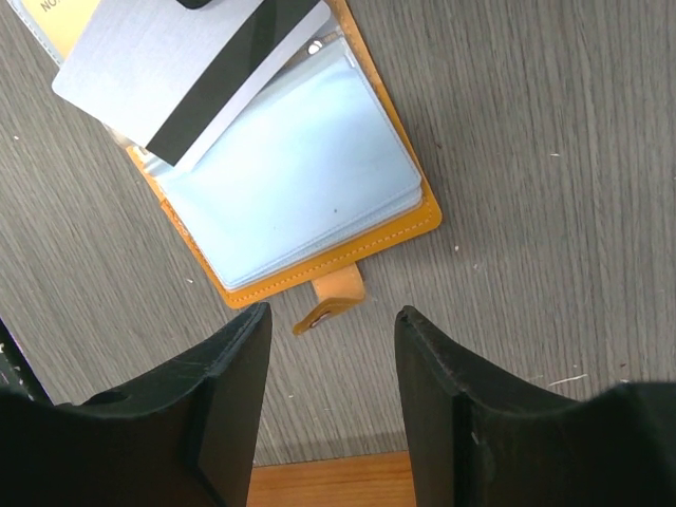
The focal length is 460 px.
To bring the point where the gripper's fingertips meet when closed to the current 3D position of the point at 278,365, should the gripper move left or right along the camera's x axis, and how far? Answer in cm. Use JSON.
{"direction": "left", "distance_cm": 2.6}

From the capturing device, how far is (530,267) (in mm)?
190

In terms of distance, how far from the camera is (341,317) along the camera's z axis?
20.9 centimetres

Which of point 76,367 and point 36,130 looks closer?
point 36,130

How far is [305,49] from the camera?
6.11 inches

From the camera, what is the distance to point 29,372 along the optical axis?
0.796 feet

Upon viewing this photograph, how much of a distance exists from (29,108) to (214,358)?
157mm

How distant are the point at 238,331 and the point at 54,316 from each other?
0.160 meters

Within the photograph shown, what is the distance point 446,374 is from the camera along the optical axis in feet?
0.285

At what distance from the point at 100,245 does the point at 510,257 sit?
18.0 centimetres

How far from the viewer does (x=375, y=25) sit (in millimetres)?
162

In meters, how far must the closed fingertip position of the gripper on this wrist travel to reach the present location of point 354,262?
0.048

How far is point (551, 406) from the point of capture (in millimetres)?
70

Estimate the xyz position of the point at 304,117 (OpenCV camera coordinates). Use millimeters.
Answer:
(-12, -48, 162)

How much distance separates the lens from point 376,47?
0.539 ft

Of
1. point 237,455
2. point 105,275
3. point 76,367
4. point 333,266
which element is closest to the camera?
point 237,455

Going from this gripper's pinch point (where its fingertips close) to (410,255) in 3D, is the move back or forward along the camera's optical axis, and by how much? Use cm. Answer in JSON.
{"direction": "forward", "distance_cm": 4.5}

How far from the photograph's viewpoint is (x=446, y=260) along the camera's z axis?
193 mm

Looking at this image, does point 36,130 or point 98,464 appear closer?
point 98,464

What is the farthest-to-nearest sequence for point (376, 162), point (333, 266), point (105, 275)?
1. point (105, 275)
2. point (333, 266)
3. point (376, 162)

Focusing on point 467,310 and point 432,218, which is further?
point 467,310

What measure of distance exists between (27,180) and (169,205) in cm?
6.9

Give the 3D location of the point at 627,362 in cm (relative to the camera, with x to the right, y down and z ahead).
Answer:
(13.1, 4.9, 20.3)

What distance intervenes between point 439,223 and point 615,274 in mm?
78

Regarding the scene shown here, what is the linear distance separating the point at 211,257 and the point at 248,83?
0.071 meters

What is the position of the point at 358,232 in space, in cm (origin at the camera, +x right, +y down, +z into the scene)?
(0.8, -0.8, 17.8)

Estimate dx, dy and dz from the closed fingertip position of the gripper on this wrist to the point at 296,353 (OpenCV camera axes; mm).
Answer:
(-17, 28, 70)
